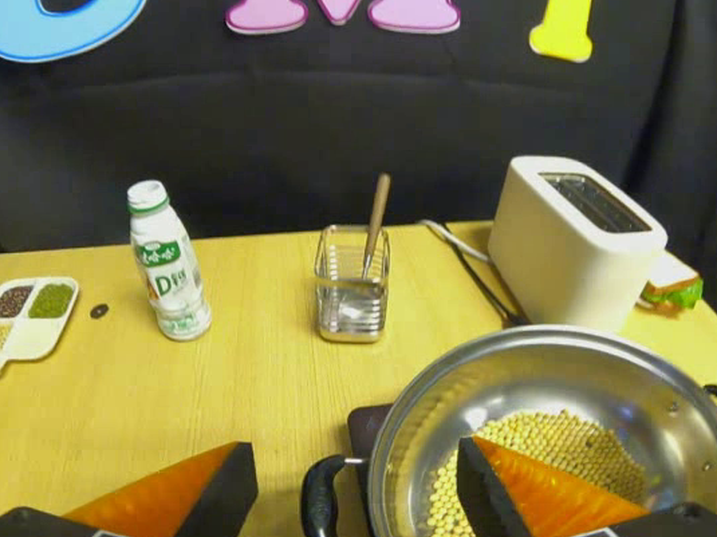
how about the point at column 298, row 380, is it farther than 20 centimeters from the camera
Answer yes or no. Yes.
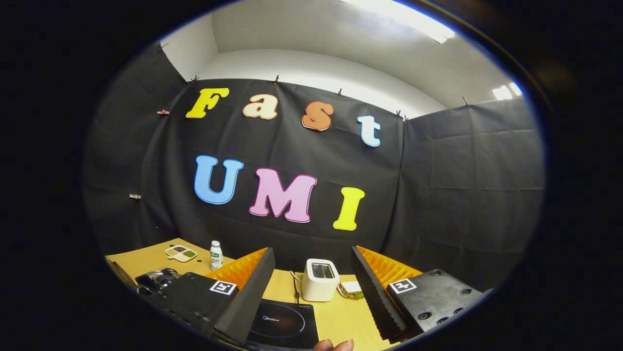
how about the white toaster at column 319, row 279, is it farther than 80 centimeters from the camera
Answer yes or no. No.
